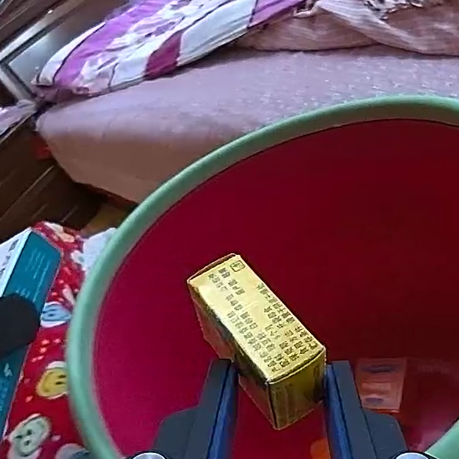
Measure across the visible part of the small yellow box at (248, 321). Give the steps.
True size ~ 4.7 cm
Endpoints: (207, 267), (314, 407)
Size in the image = sqrt((314 - 207)**2 + (407 - 267)**2) = 176 px
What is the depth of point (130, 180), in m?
1.227
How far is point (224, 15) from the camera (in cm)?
90.9
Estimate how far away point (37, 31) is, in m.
1.731
